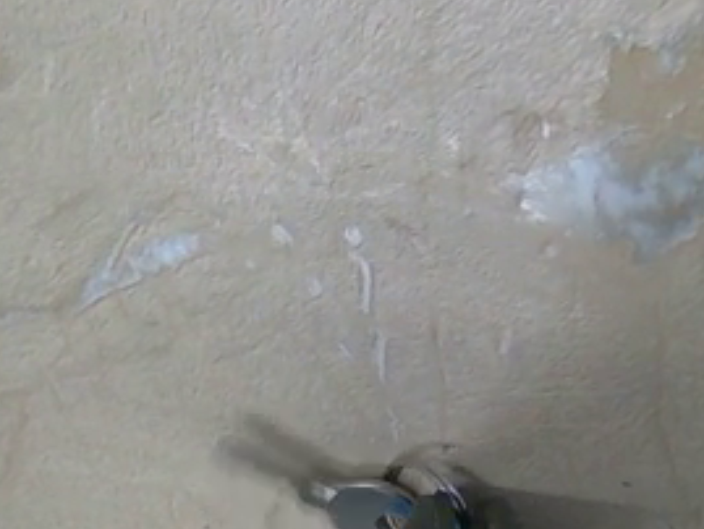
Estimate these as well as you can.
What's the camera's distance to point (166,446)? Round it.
That's 17 cm.
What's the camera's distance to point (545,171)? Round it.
That's 12 cm.
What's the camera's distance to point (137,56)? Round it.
That's 14 cm.
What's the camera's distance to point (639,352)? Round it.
That's 13 cm.
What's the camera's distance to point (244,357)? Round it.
That's 15 cm.
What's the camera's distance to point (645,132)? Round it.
That's 11 cm.
